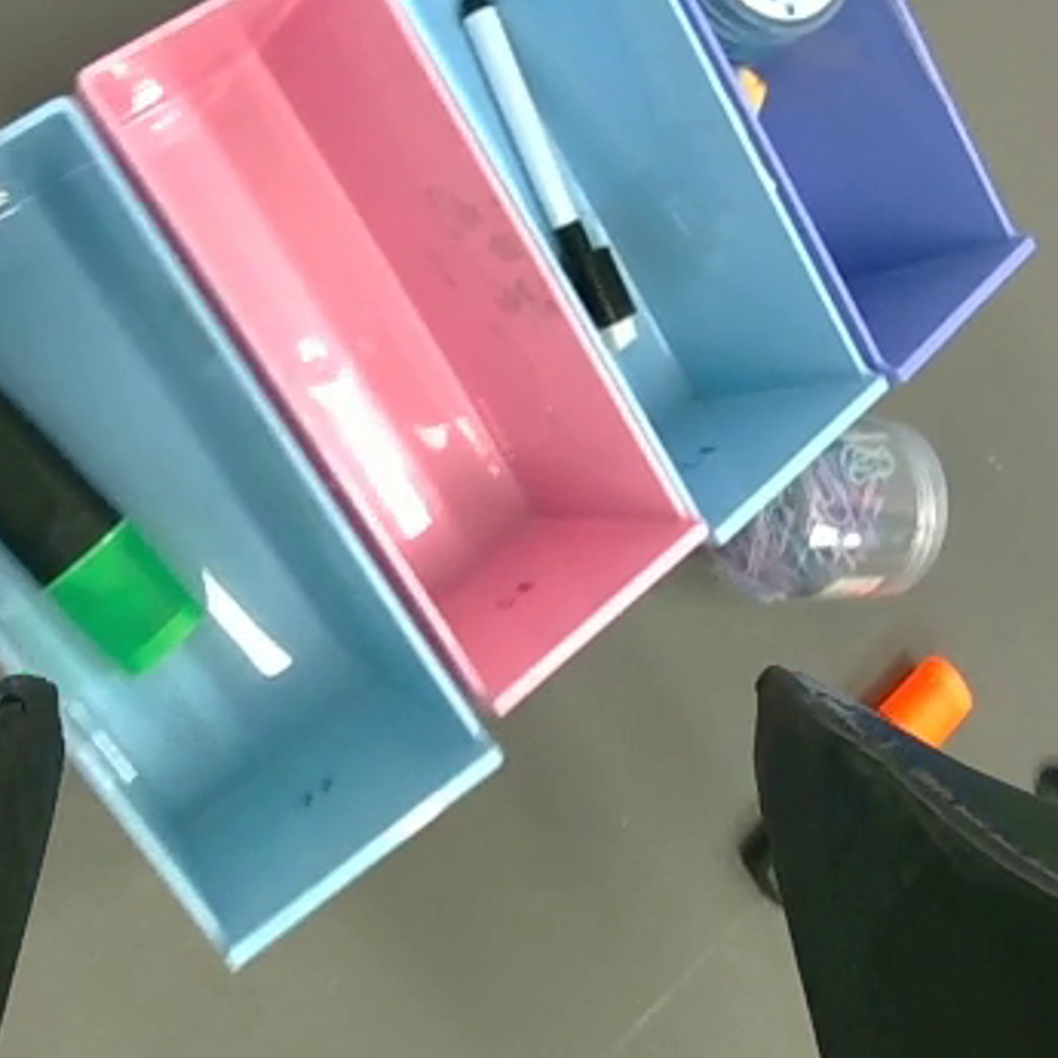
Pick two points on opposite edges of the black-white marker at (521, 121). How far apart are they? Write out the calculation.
Actual size ~ 11.1 cm
Endpoints: (464, 0), (627, 343)
Size in pixels = sqrt((627 - 464)**2 + (343 - 0)**2) = 380 px
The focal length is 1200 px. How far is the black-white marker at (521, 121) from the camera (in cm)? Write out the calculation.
Depth = focal length * actual size / size in pixels = 1200 * 11.1 / 380 = 35.1 cm
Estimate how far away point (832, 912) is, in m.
0.121
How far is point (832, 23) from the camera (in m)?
0.354
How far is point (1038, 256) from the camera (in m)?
0.466
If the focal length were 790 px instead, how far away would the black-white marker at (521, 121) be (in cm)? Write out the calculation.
Depth = focal length * actual size / size in pixels = 790 * 11.1 / 380 = 23.1 cm
